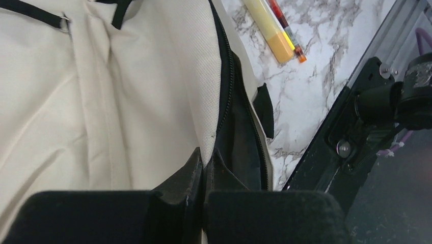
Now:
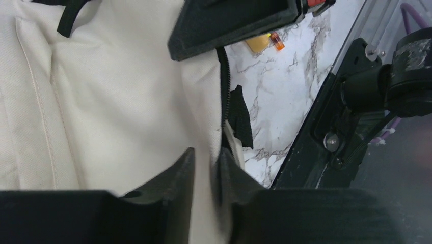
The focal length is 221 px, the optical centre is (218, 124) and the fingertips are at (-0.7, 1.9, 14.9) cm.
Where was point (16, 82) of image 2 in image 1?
[87, 66]
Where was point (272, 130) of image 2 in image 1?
[291, 133]
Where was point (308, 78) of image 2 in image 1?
[326, 89]
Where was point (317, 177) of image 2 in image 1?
[328, 179]
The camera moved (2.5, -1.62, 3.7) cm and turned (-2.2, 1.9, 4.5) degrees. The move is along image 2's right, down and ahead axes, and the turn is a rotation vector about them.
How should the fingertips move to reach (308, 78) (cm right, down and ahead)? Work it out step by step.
In image 1: (326, 89)
Lens distortion: small
Corrected for the turn = (326, 89) rotated by (2.2, -1.9, -4.5) degrees = (314, 73)
Shift in x = 314 − 308 = 6 px, too small to triangulate
Depth by eye ≈ 32.6 cm
Right of the camera ≈ 13.5 cm
Down from the camera ≈ -6.8 cm
Offset = (right, down, depth) − fingertips = (13.5, -6.8, 32.6) − (-0.7, 1.9, 14.9) = (14.2, -8.7, 17.7) cm
If I closed now, would that point be between the fingertips? no
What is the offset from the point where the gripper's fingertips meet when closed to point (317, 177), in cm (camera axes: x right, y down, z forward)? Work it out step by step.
In image 1: (328, 179)
Lens distortion: small
Corrected for the turn = (328, 179) rotated by (2.2, -1.9, -4.5) degrees = (322, 161)
Shift in y = 161 − 177 = -16 px
Pixels from centre = 161 − 124 = 37 px
Depth = (focal length × move down − pixels from centre × move ahead) ÷ shift = (221 × (-1.62) − 37 × 3.7) ÷ (-16) = (-358.02 − 136.9) ÷ (-16) = -494.92 ÷ (-16) = 30.9 cm
Right of the camera = (x − centre x) × depth ÷ focal length = (317 − 218) × 30.9 ÷ 221 = 13.8 cm
Down from the camera = (y − centre y) × depth ÷ focal length = (177 − 124) × 30.9 ÷ 221 = 7.4 cm
Offset = (right, down, depth) − fingertips = (13.8, 7.4, 30.9) − (-0.7, 1.9, 14.9) = (14.5, 5.5, 16.0) cm
If I closed now, would that point be between the fingertips? no
